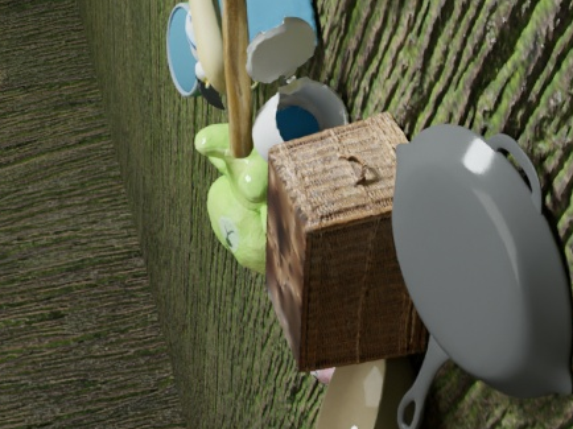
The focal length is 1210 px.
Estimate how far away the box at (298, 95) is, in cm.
114.1
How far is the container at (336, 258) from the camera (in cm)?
100.9
